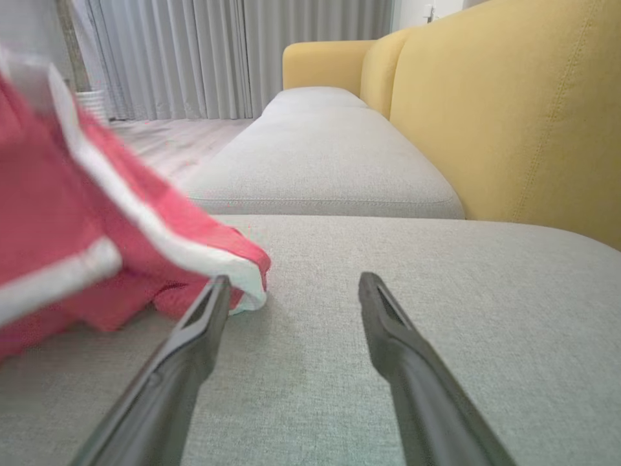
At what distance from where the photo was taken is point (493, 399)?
0.587 ft

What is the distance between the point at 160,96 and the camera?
357.5 cm

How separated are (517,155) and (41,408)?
64.3 centimetres

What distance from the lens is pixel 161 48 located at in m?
3.362

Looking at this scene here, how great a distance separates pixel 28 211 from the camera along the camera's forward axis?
0.515ft

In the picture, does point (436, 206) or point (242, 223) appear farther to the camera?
point (436, 206)

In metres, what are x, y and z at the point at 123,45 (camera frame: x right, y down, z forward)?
(-1.980, -1.985, 3.347)

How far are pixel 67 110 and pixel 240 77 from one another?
3.704m

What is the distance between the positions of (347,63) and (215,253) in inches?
108.48

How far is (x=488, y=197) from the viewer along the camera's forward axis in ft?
1.926

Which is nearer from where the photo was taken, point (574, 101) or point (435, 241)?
point (435, 241)

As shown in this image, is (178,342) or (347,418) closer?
(178,342)

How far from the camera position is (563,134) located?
1.556ft

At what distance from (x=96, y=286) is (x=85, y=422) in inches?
2.96

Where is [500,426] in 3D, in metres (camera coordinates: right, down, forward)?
(0.102, 0.103, 0.165)

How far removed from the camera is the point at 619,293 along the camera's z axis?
281 mm

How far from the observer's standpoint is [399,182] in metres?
0.604

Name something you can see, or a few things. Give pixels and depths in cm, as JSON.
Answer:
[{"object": "garment", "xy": [4, 213], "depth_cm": 15.0}]
